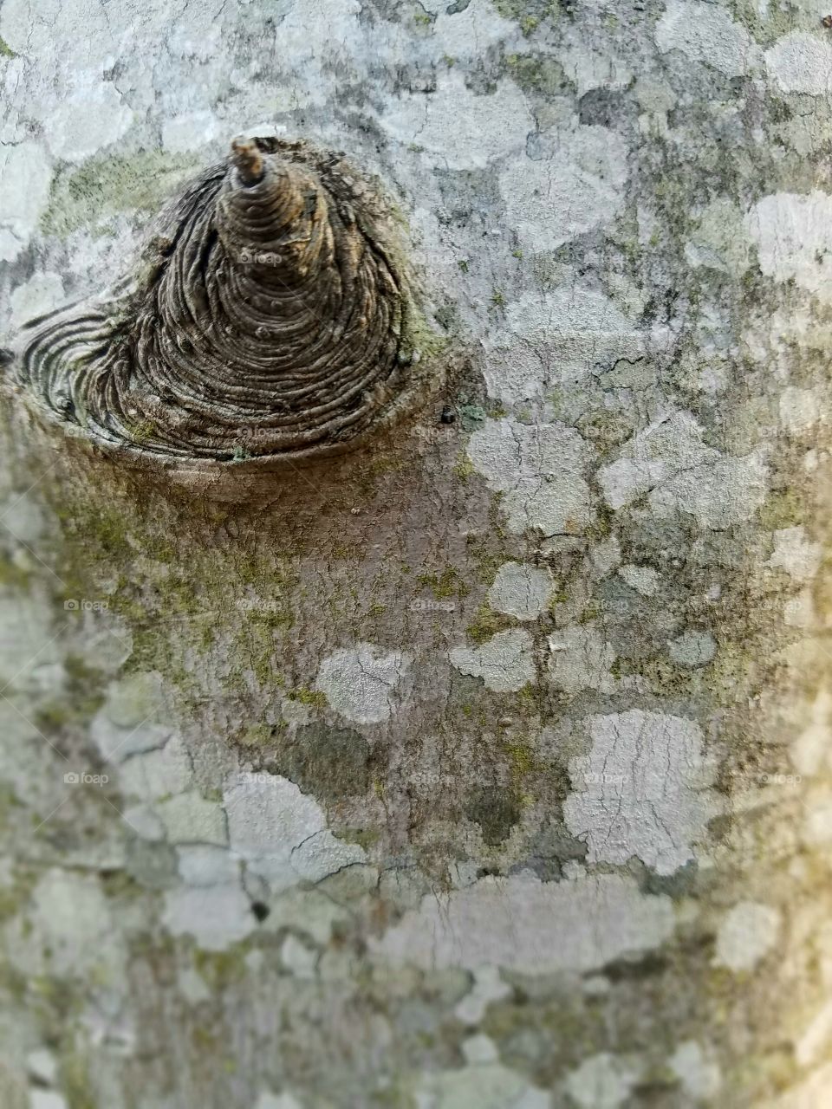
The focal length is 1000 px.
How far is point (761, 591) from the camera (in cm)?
18.8
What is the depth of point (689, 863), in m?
0.189
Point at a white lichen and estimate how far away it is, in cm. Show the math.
Pixel: (640, 790)
Endpoints: (634, 856), (648, 712)
Span in the image = sqrt((648 - 634)^2 + (856 - 712)^2) = 145 px
Physical span ≈ 2.7 cm
Depth = focal length * physical span / span in the image = 1000 * 2.7 / 145 = 18.6 cm
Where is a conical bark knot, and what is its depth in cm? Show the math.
Pixel: (242, 321)
Endpoints: (52, 418), (399, 242)
Span in the image = sqrt((399 - 52)^2 + (418 - 242)^2) = 389 px
Physical span ≈ 6.9 cm
Depth = focal length * physical span / span in the image = 1000 * 6.9 / 389 = 17.7 cm
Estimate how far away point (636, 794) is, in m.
0.187
